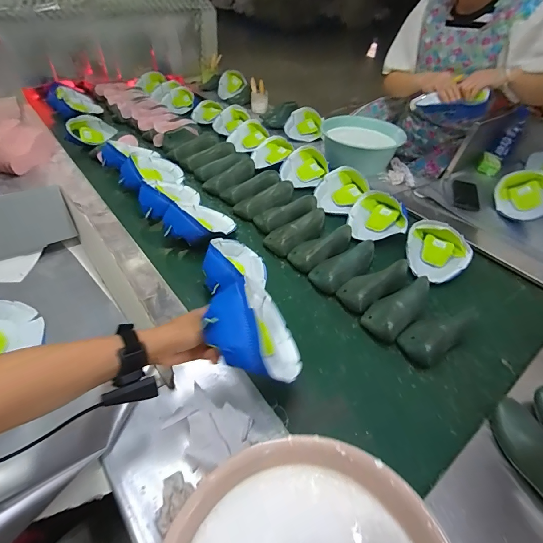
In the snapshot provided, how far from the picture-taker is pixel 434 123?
1260 millimetres

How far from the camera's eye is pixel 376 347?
28.47 inches

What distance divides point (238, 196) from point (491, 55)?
908 mm

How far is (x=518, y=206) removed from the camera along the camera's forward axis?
1077 millimetres

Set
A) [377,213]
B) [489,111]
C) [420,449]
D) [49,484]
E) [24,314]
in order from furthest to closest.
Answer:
[489,111] > [377,213] > [24,314] > [420,449] > [49,484]

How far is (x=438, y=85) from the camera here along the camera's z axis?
1.08 metres

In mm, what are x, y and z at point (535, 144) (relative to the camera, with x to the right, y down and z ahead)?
(1007, -483, 1275)

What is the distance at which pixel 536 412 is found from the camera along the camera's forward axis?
612 mm

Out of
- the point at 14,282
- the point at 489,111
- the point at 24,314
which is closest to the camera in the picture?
the point at 24,314

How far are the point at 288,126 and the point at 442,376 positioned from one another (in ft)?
4.01

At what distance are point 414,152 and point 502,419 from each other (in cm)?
106.5

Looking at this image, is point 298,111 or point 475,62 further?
point 298,111

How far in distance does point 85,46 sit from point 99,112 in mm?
348

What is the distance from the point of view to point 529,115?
1263 mm

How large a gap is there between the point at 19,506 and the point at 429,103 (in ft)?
4.10

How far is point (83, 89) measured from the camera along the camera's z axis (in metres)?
1.77

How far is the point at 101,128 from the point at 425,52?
1.25 metres

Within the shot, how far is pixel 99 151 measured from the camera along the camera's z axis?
3.885 ft

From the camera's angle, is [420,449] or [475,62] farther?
[475,62]

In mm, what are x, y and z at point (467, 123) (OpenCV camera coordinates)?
(710, -538, 1212)

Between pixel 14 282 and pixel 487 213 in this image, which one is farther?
pixel 487 213

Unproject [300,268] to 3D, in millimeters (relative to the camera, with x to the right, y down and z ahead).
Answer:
(75, -9, 860)

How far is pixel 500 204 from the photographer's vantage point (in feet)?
3.64
